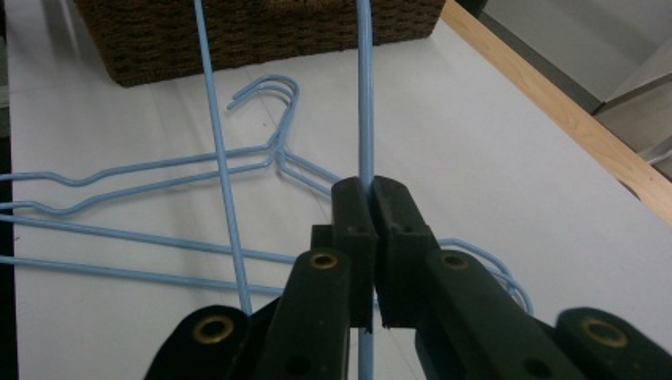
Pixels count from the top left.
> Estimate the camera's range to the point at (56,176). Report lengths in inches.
9.9 in.
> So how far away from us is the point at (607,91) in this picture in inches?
55.6 in.
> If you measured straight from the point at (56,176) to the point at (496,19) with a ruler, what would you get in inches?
74.1 in.
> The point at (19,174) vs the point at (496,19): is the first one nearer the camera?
Yes.
